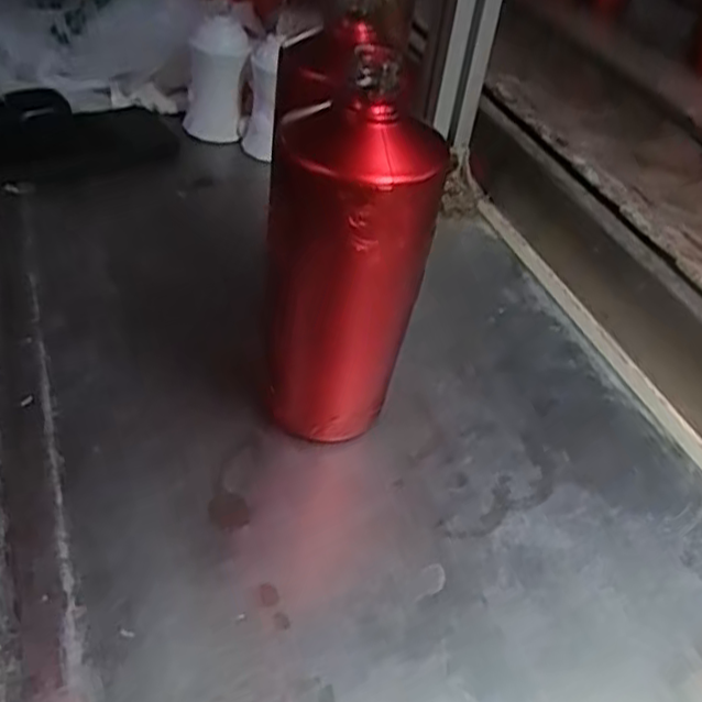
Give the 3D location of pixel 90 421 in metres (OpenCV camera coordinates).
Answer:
(-0.153, 0.042, 0.441)

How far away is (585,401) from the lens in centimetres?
52.1

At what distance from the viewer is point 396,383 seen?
48.7 cm

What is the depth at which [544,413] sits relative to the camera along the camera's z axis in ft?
1.65

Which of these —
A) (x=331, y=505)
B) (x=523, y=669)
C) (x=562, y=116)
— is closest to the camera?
(x=523, y=669)

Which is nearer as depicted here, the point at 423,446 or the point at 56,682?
the point at 56,682

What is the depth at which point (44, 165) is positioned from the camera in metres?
0.64

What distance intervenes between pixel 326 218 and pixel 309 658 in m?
0.20

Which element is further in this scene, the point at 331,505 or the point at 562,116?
the point at 562,116

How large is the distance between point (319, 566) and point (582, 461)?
18.9 centimetres

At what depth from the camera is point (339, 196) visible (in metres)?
0.34

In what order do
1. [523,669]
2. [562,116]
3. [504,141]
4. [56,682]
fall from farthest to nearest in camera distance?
1. [562,116]
2. [504,141]
3. [523,669]
4. [56,682]

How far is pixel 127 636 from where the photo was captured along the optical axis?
343 mm

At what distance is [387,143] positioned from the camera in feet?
1.12

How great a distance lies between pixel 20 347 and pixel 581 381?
14.79 inches

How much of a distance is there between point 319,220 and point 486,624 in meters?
0.22

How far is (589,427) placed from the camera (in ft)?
1.65

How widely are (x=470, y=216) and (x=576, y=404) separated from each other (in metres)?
0.24

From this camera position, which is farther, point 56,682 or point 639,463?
point 639,463

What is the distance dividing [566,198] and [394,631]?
423 mm

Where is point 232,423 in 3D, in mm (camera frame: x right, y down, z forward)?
(-72, 44, 455)

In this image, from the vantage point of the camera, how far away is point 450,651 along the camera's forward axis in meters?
0.36

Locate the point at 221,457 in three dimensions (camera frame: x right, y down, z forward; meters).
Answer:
(-0.074, 0.061, 0.432)
